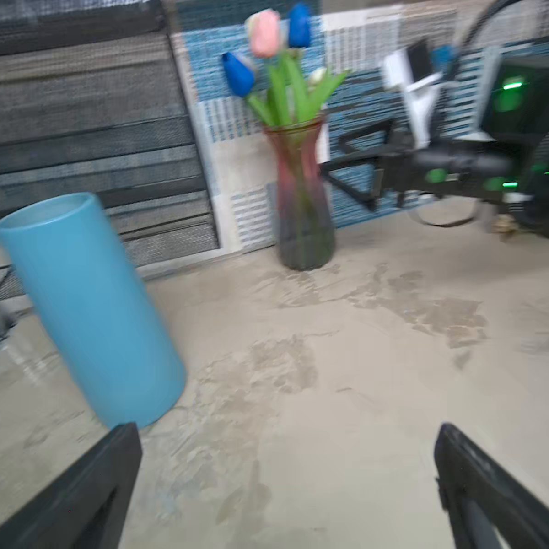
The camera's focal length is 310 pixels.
If the pink tulip at pixel 262,25 is towed to the left on screen, is it being pulled toward the blue vase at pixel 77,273?
Answer:
yes
Would you agree or disagree with calling it a mistake to say the blue vase is left of the gripper from the camera's view?
Answer:
disagree
If the blue tulip at pixel 238,73 slid a bit rightward in the camera's view, would the room between it and the gripper become smaller or larger?
Answer:
smaller
